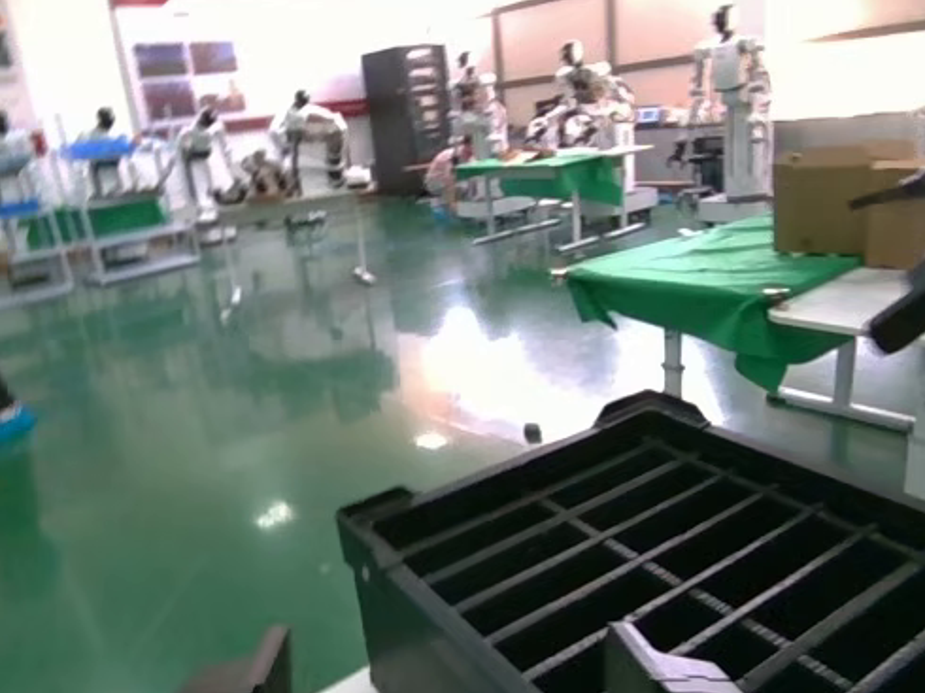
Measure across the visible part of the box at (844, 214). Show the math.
Physical size ≈ 24.4 cm
Edge pixels: (844, 148), (844, 253)
Size in the image = 253 − 148 = 105 px
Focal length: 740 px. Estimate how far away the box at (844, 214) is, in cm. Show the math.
Depth = focal length × physical size / size in the image = 740 × 24.4 / 105 = 172.0 cm
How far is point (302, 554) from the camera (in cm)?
218.5
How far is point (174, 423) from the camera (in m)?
3.237
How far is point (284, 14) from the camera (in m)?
7.806
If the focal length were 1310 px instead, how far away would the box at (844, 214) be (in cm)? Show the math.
Depth = focal length × physical size / size in the image = 1310 × 24.4 / 105 = 304.4 cm
